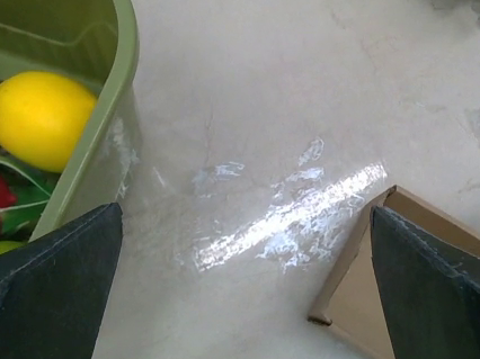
To get the lemon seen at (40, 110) out of the picture by the longest sideways route, do I slide it left or right?
right

To centre the lemon in view, should the wrist camera pan left or right?
left

